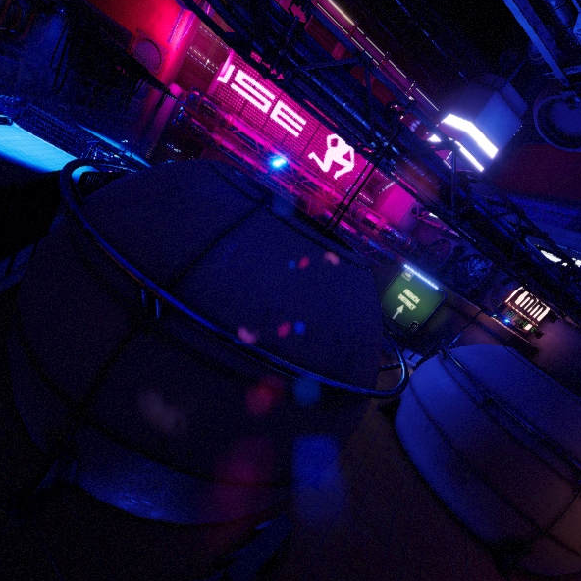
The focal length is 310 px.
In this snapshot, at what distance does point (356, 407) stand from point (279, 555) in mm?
2828

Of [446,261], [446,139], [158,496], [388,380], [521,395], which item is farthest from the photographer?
[446,261]

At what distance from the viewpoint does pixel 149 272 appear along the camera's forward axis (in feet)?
13.6

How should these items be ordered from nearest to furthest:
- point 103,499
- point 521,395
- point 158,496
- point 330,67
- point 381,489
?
point 158,496 < point 103,499 < point 381,489 < point 521,395 < point 330,67

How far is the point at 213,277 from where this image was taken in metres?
4.17

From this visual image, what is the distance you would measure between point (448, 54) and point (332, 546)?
58.7m

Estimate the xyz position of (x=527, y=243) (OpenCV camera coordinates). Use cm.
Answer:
(1297, -256, 1697)

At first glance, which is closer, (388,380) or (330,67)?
(330,67)

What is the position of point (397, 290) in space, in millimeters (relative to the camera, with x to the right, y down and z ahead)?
(11696, 31, 33940)

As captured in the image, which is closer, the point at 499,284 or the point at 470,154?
the point at 499,284

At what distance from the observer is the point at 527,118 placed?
141 feet

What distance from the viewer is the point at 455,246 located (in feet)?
110

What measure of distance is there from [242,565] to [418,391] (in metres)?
9.30

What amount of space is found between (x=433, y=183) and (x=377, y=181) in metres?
34.1

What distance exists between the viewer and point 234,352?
4073 millimetres

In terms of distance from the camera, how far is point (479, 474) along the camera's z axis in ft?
30.5

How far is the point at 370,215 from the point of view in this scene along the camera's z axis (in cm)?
3796

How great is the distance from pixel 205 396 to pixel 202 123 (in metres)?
38.2

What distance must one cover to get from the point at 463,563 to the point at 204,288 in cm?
1021

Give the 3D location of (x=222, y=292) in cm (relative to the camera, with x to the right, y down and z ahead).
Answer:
(-89, 3, 413)

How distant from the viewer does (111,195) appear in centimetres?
501

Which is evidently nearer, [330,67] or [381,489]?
[381,489]

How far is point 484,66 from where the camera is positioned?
146ft
